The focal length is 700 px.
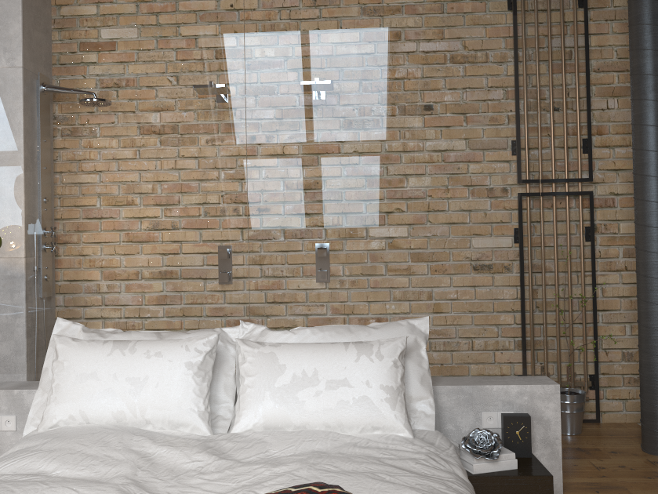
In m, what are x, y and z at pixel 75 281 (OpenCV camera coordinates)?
(-1.25, 0.17, 3.40)

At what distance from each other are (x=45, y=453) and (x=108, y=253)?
1174mm

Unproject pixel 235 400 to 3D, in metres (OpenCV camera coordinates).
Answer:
(-0.43, 0.70, 3.18)

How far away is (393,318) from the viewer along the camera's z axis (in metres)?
3.37

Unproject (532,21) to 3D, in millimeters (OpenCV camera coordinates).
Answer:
(977, -1082, 3353)

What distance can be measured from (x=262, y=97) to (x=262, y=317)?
1073 millimetres

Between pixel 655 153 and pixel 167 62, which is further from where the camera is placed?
pixel 655 153

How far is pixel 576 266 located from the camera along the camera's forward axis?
432cm

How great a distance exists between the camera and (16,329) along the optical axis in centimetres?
341

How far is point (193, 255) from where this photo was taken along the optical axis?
133 inches

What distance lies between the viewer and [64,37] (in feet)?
11.1

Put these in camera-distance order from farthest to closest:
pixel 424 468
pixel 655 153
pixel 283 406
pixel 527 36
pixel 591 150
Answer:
pixel 591 150 > pixel 655 153 > pixel 527 36 > pixel 283 406 > pixel 424 468

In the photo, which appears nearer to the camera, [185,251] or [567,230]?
[185,251]

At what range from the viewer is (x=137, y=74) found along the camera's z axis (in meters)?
3.39

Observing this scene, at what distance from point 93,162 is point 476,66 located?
6.33 ft

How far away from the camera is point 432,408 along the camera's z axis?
2.96 meters

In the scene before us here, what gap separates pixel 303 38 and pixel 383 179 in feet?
2.60

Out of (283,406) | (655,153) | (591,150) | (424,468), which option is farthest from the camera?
(591,150)

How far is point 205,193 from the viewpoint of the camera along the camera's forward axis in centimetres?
339

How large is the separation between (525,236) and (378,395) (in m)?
1.15

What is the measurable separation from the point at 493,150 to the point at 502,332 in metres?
0.87

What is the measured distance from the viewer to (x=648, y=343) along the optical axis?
374 centimetres
